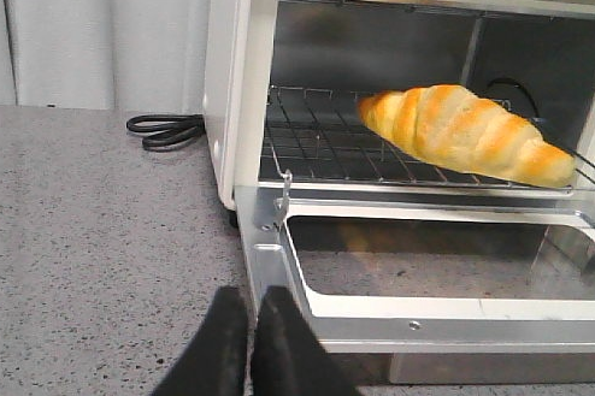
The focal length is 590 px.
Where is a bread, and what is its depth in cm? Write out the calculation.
Pixel: (453, 130)
Edge pixels: (362, 99), (573, 164)
Span in pixels = sqrt((573 - 362)^2 + (164 - 99)^2) = 221 px
Real span ≈ 15.3 cm
Depth = focal length * real span / span in pixels = 590 * 15.3 / 221 = 40.8 cm
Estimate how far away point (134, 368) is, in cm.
31.6
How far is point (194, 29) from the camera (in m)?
0.668
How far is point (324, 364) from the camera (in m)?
0.084
